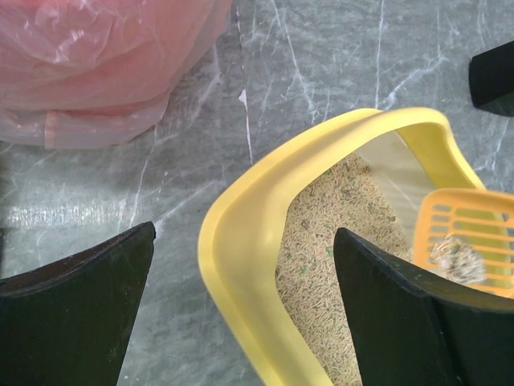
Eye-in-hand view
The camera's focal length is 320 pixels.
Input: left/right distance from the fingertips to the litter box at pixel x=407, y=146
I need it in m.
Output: 0.175 metres right.
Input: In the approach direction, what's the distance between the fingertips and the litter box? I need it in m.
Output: About 0.188 metres.
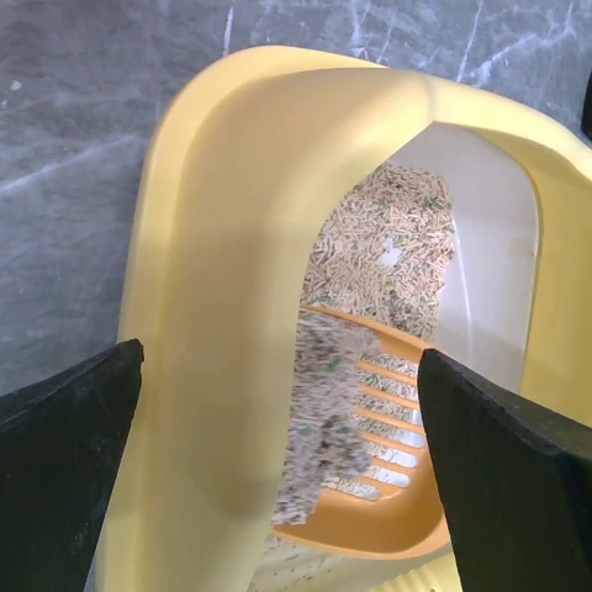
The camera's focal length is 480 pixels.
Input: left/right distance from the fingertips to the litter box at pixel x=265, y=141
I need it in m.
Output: 0.005 metres left.
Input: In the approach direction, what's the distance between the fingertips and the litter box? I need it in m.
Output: About 0.059 metres.
